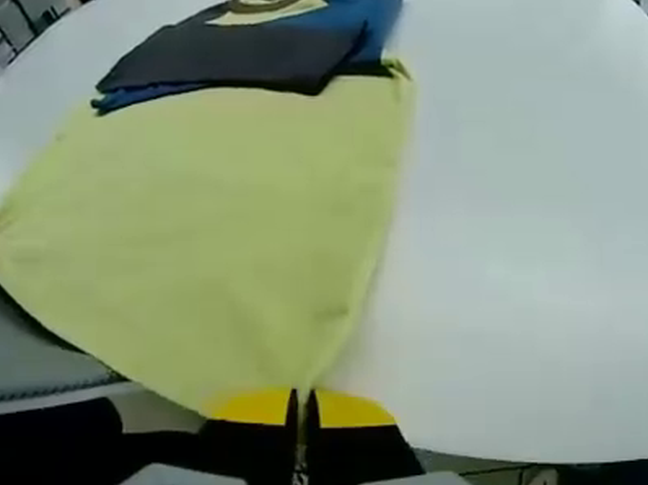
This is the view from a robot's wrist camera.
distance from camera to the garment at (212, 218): 169 mm
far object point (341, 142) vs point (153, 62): point (153, 62)
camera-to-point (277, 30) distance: 280 mm
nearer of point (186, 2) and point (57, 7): point (186, 2)
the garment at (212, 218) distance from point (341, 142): 81 mm
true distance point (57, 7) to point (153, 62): 6675 mm
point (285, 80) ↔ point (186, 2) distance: 414 mm
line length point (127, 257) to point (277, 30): 250 mm
